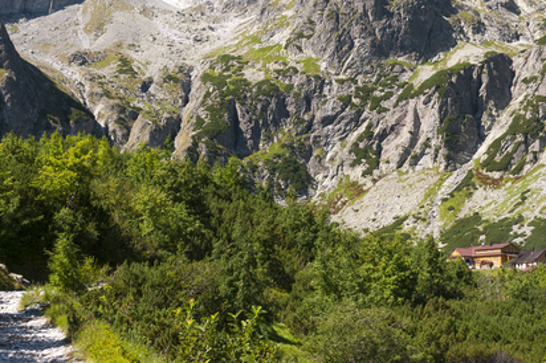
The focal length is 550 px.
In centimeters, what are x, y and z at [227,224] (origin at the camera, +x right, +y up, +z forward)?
(-381, -385, 5027)

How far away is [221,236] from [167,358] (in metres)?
29.9

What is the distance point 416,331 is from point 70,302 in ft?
75.2

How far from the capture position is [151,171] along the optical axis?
58.3 meters

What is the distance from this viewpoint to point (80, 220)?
3453 cm

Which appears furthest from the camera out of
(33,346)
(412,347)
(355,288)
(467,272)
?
(467,272)

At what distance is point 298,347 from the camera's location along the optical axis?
32.6m

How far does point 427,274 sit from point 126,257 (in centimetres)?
2493

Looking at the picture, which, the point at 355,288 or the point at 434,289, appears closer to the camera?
the point at 355,288

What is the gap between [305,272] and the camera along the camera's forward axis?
4541 cm

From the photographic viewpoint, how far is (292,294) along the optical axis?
42685mm

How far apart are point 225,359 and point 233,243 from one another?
1499 inches

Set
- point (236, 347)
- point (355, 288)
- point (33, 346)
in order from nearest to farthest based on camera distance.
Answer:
1. point (236, 347)
2. point (33, 346)
3. point (355, 288)

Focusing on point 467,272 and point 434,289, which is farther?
point 467,272

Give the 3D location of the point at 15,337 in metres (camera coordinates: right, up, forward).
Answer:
(-8.21, -5.02, 18.94)

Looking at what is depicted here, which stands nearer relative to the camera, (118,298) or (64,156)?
(118,298)

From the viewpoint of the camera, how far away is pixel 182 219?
145 feet

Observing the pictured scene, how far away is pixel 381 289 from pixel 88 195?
21520 mm

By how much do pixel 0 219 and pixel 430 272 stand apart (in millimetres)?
33239

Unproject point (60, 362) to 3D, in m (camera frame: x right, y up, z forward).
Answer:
(-5.61, -4.85, 15.65)

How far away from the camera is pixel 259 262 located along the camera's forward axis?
44.6 metres

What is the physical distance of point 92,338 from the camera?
16946 mm

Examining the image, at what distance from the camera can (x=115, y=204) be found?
4259cm
